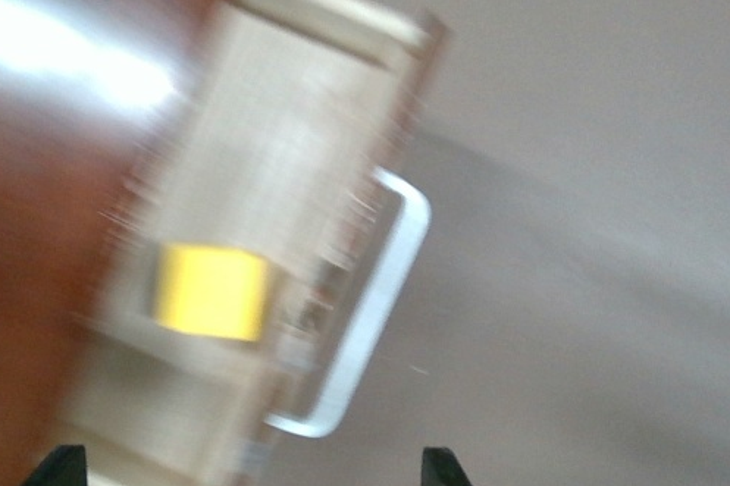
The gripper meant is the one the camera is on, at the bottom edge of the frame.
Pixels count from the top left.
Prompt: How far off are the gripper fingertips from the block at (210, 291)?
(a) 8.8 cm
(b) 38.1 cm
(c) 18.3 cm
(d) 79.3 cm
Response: c

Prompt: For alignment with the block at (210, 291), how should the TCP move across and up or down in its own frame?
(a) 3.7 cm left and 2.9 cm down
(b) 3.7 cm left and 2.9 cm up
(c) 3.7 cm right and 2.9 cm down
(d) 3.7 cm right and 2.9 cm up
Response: b

